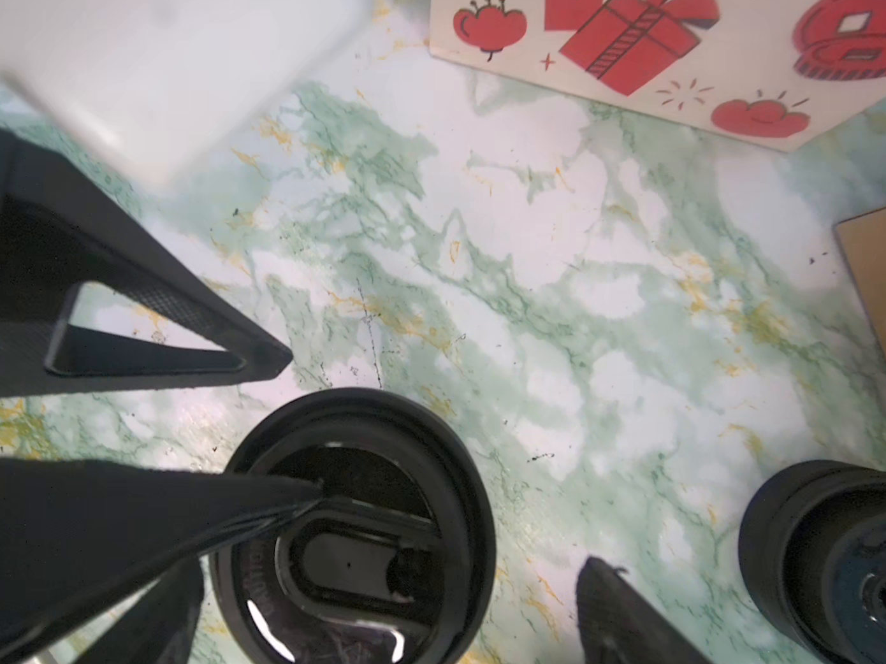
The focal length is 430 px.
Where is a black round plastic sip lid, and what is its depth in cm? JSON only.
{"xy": [354, 598], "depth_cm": 11.9}
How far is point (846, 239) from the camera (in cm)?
22.5
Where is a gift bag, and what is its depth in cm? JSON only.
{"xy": [753, 54], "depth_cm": 18.8}
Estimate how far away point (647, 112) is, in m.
0.239
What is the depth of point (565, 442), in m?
0.234
